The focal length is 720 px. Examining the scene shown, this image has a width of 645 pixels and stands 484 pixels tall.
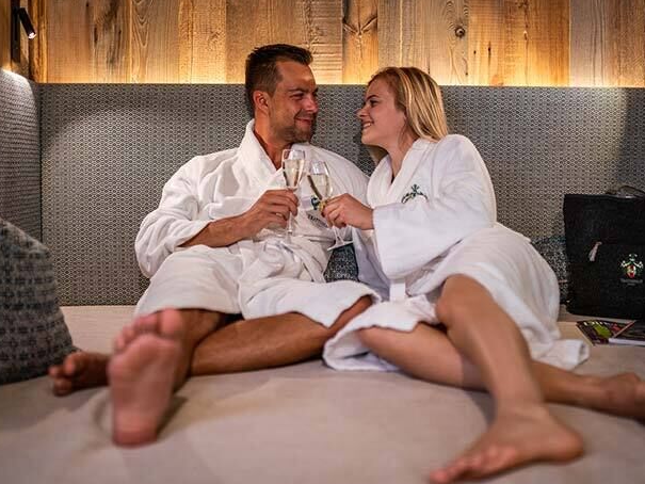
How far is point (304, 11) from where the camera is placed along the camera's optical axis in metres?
2.62

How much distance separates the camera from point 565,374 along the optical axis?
1419 mm

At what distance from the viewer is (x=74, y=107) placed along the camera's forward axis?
247cm

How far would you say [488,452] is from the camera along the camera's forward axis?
3.53 ft

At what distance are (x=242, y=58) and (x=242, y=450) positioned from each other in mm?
1758

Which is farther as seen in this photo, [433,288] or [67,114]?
[67,114]

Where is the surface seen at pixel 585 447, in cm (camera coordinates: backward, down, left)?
(-120, 34, -44)

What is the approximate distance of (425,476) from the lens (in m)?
1.10

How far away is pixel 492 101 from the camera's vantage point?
2.48 meters

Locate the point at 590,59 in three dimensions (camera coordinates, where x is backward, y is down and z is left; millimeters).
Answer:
(-2673, -687, -1006)

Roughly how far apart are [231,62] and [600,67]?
1.38 m

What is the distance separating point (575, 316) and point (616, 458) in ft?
3.77

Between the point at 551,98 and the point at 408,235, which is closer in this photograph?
the point at 408,235

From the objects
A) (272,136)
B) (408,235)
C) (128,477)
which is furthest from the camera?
(272,136)

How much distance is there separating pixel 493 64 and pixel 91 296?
168cm

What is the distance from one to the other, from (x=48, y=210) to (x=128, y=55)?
63 centimetres

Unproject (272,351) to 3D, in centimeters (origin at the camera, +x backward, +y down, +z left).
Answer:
(-170, 26, 12)

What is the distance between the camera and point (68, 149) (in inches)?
97.2

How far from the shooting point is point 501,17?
2.65 m

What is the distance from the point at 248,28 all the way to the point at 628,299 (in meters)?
1.59

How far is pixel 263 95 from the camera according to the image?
2.36 metres

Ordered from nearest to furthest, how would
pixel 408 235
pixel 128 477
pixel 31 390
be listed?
pixel 128 477
pixel 31 390
pixel 408 235

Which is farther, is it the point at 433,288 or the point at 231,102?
the point at 231,102
